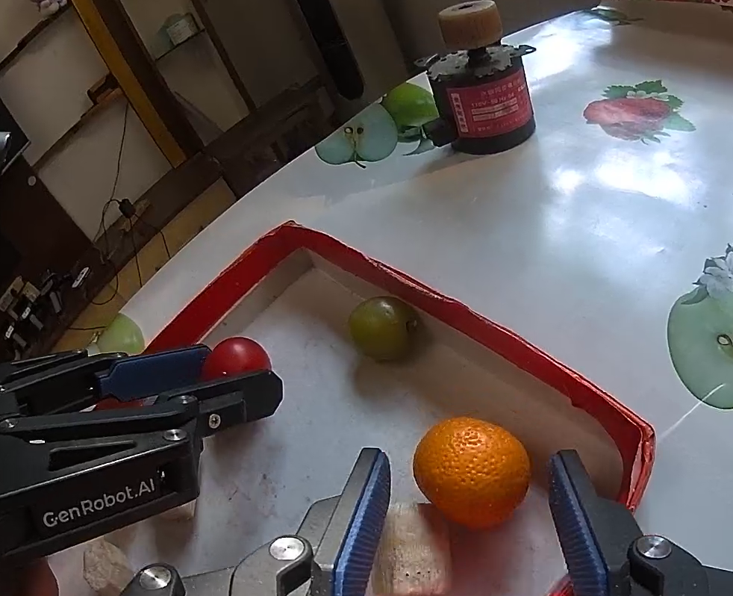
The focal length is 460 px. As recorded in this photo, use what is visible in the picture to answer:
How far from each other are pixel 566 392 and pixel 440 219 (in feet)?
0.451

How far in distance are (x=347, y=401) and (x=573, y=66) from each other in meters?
0.318

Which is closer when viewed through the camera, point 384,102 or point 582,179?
point 582,179

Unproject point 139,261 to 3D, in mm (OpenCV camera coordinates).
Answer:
(-851, -148, 1557)

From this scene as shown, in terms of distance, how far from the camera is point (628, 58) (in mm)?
298

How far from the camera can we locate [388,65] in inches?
70.31

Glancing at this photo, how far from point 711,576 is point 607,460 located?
0.067 m

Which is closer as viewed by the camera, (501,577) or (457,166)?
(501,577)

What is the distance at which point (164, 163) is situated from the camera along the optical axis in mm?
1861

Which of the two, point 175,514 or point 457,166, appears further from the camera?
point 457,166

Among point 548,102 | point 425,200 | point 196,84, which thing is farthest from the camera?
point 196,84

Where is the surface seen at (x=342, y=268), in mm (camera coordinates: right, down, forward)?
(-11, -14, 215)

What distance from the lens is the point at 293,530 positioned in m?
0.154

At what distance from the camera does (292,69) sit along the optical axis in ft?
6.013

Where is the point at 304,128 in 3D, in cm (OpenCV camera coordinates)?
(-24.6, -61.2, 159.3)

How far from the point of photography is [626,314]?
0.159m

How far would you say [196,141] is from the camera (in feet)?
6.010

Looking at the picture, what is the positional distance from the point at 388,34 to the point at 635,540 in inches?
79.18

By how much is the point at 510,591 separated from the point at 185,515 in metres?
0.137

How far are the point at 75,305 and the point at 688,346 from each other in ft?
6.107

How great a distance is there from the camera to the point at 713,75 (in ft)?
0.811

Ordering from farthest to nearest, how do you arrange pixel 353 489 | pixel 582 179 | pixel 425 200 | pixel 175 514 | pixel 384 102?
pixel 384 102, pixel 425 200, pixel 582 179, pixel 175 514, pixel 353 489

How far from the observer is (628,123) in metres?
0.238
